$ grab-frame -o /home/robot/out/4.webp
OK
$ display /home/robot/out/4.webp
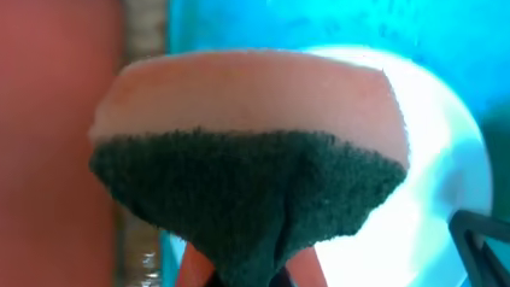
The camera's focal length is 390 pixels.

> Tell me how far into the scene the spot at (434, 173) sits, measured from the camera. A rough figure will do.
About 10 inches.
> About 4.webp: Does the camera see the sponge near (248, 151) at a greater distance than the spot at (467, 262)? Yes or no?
No.
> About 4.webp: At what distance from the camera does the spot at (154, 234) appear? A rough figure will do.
About 10 inches.
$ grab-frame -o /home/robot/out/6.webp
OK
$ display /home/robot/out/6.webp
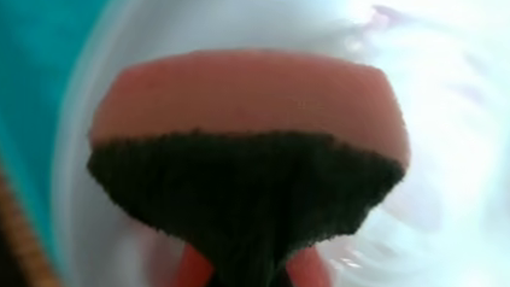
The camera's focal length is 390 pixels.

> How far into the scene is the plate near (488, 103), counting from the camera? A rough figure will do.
About 4 inches.
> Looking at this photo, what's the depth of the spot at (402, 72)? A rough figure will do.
About 4 inches.
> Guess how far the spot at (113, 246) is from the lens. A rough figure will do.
About 5 inches.
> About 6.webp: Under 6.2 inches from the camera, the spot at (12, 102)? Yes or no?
Yes.
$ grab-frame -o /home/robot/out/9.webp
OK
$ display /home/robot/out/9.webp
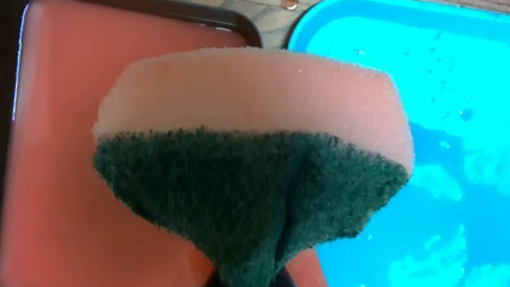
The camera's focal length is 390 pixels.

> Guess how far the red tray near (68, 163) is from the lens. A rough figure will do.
About 12 inches.
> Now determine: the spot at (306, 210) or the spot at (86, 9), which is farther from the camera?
The spot at (86, 9).
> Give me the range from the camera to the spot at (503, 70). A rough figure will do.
About 12 inches.
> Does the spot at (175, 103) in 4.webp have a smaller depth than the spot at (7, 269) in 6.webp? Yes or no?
Yes.
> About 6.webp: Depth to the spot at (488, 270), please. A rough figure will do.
About 5 inches.
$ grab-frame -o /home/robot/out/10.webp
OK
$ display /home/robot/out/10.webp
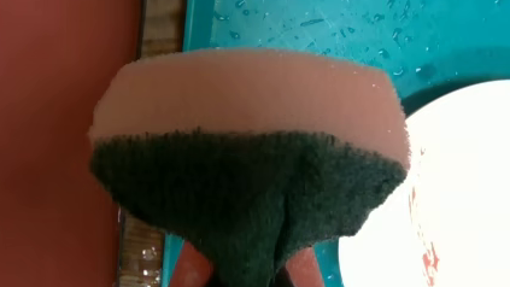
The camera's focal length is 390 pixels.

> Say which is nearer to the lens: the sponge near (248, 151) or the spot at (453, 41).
The sponge near (248, 151).
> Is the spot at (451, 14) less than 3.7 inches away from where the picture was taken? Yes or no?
No.
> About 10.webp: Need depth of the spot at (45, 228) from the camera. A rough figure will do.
About 9 inches.
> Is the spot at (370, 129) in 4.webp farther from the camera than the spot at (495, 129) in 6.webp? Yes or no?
No.
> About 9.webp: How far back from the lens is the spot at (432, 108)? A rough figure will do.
About 12 inches.
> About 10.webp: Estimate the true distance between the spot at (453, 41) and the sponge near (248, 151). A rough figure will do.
About 9 inches.
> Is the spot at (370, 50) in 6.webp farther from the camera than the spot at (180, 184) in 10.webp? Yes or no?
Yes.
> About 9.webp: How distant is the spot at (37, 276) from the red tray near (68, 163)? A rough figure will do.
About 4 inches.
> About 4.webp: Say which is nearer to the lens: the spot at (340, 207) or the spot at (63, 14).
The spot at (340, 207).
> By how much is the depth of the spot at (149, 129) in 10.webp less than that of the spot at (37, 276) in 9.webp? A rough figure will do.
10 inches.
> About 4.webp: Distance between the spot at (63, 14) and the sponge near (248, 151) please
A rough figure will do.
About 8 inches.
